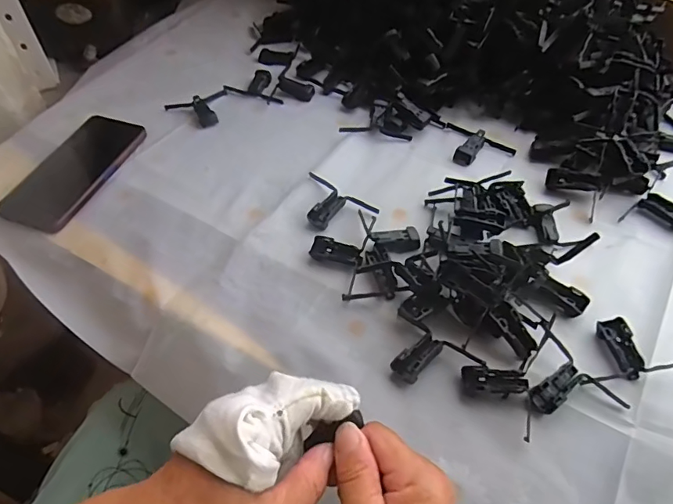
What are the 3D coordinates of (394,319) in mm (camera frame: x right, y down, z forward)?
(50, 58, 418)

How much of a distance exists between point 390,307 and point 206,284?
0.163 metres

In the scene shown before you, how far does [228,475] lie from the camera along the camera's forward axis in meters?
0.225

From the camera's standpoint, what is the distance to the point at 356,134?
22.09 inches

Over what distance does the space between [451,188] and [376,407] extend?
23.4 cm

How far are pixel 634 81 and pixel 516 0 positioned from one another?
0.154m

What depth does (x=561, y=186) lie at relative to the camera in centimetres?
50.0

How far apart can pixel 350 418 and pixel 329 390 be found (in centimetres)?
2.3

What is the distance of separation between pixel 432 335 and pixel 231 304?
0.565 ft

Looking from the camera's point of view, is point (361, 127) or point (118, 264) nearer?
point (118, 264)

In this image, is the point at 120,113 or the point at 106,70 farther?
the point at 106,70

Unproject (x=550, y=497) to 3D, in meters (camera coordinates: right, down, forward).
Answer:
(0.142, 0.163, 0.322)

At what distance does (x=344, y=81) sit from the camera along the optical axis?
2.064 feet

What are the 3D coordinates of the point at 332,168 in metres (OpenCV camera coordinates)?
(-0.005, -0.091, 0.528)

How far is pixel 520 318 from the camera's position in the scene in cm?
38.5

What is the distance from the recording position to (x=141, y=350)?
0.422m

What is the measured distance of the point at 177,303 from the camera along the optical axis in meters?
0.419

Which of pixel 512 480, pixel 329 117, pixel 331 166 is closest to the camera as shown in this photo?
pixel 512 480

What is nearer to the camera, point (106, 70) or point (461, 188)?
point (461, 188)

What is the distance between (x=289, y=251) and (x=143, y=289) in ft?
0.439

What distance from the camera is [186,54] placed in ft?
2.191

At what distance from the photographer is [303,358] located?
1.276ft

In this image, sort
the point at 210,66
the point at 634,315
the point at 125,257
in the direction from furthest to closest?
1. the point at 210,66
2. the point at 125,257
3. the point at 634,315
